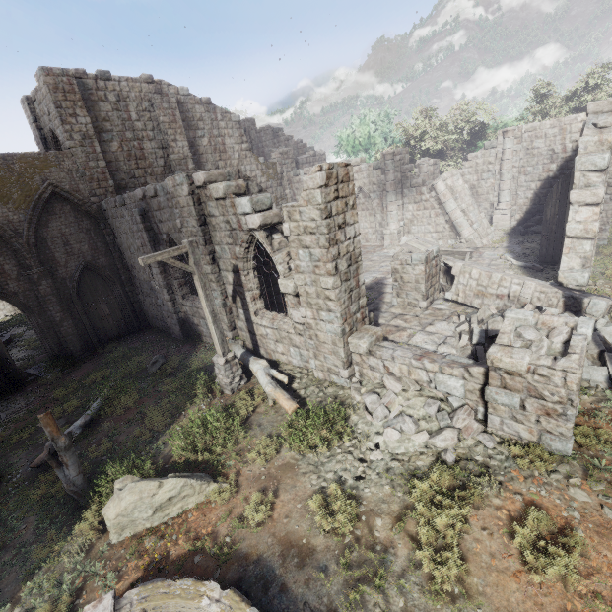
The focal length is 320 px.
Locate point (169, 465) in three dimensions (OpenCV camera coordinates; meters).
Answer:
(-3.28, 3.83, 7.51)

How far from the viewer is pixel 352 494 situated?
573 cm

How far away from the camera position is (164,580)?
4568 millimetres

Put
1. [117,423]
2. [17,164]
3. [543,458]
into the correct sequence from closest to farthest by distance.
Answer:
1. [543,458]
2. [117,423]
3. [17,164]

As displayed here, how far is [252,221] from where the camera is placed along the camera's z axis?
29.8ft

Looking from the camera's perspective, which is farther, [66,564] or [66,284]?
[66,284]

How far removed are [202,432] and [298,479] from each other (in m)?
2.86

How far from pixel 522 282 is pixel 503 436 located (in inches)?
226

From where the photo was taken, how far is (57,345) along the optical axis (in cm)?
1609

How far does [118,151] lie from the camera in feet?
57.0

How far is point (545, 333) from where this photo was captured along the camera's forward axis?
5992 millimetres

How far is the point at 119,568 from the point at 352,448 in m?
4.67

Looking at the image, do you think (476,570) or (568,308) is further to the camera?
(568,308)

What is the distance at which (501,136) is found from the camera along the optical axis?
19.8m

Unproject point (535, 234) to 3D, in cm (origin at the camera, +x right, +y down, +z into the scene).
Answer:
(1326, -414, 1826)

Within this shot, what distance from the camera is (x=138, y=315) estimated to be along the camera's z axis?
19.0m

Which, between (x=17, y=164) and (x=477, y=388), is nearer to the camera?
(x=477, y=388)

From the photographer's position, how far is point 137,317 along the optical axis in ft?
63.0

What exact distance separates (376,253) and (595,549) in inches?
705

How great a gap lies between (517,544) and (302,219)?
22.9 feet

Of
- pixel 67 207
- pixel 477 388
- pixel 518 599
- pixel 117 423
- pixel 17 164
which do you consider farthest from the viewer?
pixel 67 207

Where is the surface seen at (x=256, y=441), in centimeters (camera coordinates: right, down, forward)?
(-116, 318, 738)

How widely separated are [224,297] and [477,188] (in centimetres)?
1972
